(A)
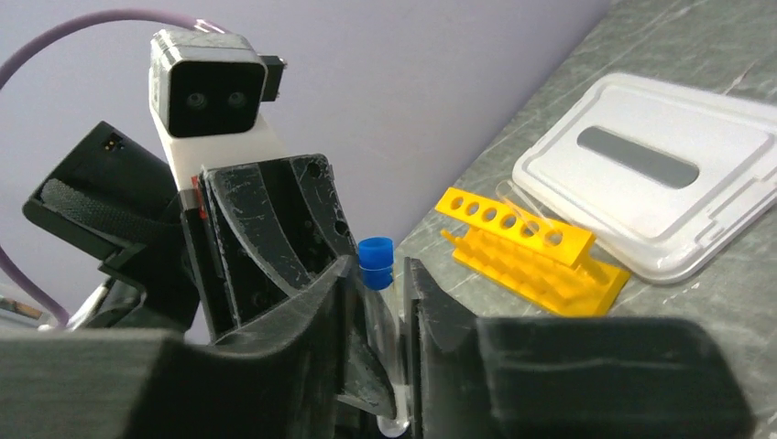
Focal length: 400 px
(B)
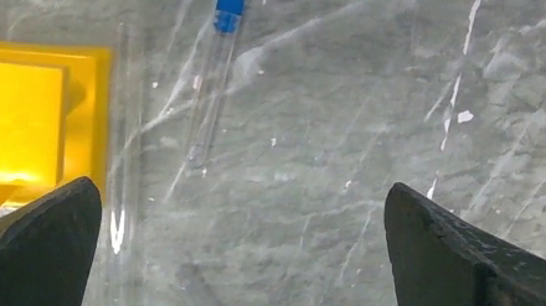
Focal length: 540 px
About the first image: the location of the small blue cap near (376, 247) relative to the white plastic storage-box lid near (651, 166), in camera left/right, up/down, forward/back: 300 mm left, 69 mm down and 310 mm back
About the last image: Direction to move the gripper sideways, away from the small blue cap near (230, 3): right.
